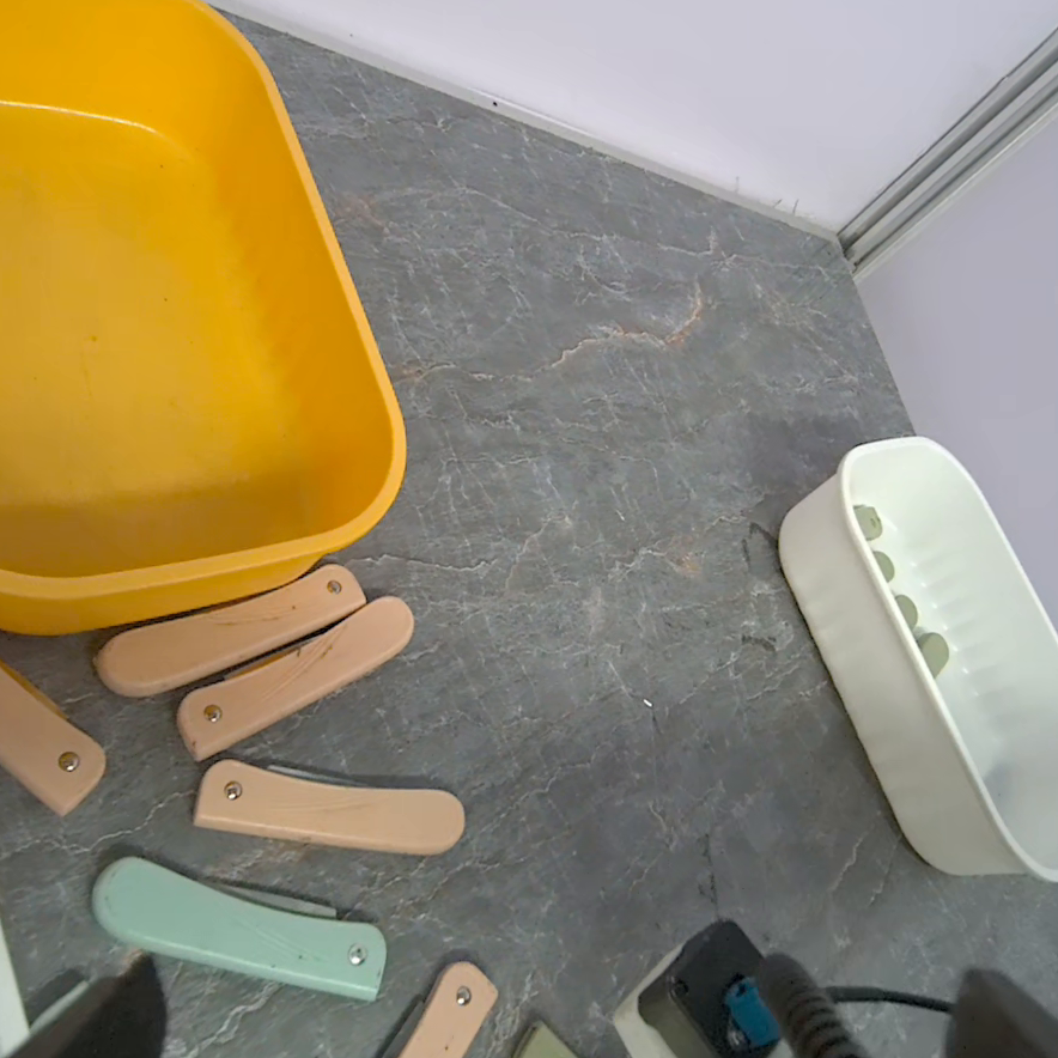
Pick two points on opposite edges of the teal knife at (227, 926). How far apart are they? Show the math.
Actual size ≈ 9.7 cm
Opposite edges: (92, 891), (382, 968)
Size in pixels = sqrt((382 - 92)^2 + (968 - 891)^2) = 300 px
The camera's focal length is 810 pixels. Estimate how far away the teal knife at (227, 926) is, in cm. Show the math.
Depth = focal length * actual size / size in pixels = 810 * 9.7 / 300 = 26.2 cm
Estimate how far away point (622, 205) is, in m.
0.572
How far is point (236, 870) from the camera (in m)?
0.278
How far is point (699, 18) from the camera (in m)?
0.552
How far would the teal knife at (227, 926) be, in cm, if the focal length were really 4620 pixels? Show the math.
Depth = focal length * actual size / size in pixels = 4620 * 9.7 / 300 = 149.4 cm
